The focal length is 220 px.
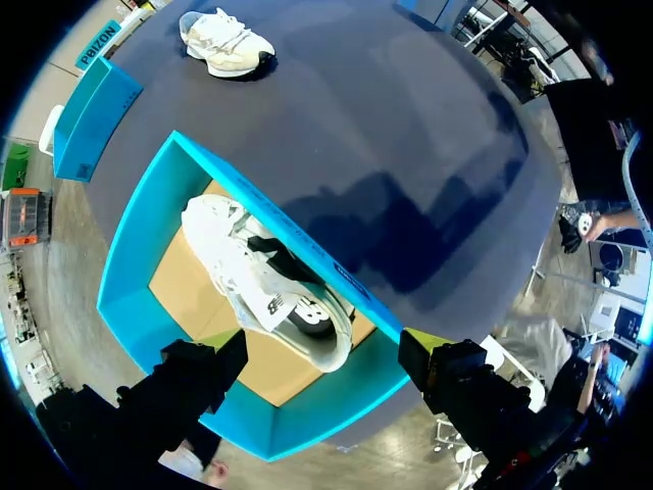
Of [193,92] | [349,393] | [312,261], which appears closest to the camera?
[312,261]

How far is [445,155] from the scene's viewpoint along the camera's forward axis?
1.004 ft

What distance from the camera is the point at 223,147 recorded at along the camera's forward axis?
0.992 feet

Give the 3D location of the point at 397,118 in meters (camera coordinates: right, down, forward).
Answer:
(0.122, -0.220, 0.300)

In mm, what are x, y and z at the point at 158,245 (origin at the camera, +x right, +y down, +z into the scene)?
(-276, -7, 282)

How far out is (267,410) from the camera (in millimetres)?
317

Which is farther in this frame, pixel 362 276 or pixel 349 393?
pixel 362 276

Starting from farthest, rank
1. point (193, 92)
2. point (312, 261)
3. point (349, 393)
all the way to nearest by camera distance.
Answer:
point (193, 92), point (349, 393), point (312, 261)

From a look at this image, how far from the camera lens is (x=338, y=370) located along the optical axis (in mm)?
318

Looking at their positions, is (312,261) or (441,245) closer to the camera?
(312,261)

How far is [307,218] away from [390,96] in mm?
264

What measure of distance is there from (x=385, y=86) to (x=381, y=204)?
0.23 m

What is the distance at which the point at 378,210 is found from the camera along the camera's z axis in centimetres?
31.5

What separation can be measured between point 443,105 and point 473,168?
0.14m

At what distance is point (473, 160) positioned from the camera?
1.004 ft

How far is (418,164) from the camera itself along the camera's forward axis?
30.8 cm

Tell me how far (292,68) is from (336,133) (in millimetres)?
167

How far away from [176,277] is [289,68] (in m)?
0.43

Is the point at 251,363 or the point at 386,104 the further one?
the point at 251,363

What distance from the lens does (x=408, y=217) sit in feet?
1.04

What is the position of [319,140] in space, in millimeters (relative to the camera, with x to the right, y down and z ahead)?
(-8, -169, 304)

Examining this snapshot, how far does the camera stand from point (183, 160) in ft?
0.68

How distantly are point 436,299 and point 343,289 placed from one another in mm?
235
